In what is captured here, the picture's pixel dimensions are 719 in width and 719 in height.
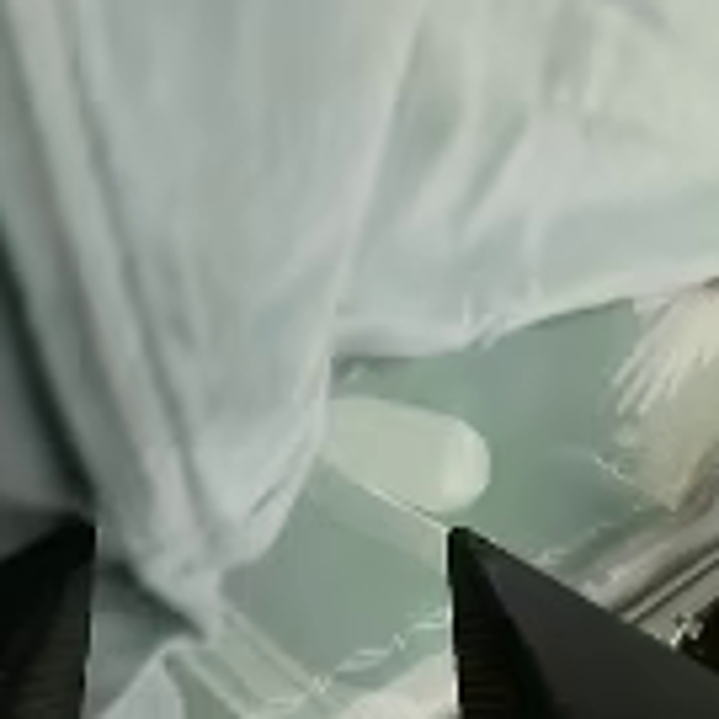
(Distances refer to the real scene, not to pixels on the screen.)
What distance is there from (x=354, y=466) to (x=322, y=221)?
0.07m

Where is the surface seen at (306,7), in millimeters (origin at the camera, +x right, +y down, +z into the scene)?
(-7, -46, 169)

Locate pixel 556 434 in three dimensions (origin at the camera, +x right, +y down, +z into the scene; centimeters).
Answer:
(5.2, 2.0, 34.1)

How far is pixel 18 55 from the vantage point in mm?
138

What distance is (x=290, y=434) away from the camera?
21.9 centimetres

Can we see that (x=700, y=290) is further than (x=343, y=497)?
Yes

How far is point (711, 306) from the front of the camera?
38.7cm

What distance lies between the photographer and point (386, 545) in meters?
0.29

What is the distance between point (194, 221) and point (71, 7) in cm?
4.1

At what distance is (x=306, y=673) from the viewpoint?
296 millimetres

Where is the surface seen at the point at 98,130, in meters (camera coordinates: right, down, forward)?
(-0.031, -0.028, 0.152)

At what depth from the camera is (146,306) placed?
0.18 meters

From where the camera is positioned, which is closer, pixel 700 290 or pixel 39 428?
pixel 39 428

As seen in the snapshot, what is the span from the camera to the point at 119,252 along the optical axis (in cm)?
16.7

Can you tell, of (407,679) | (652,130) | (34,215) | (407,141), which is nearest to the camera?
(34,215)

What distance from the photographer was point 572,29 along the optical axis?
22.6 centimetres

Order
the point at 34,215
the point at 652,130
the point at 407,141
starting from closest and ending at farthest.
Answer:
the point at 34,215 < the point at 407,141 < the point at 652,130

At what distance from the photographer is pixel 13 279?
15.5 centimetres

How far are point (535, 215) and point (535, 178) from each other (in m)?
0.01

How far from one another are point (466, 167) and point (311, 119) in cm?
4.8

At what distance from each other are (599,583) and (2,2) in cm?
38.3

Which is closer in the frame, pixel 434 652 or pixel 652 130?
pixel 652 130

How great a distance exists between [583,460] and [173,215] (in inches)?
8.93
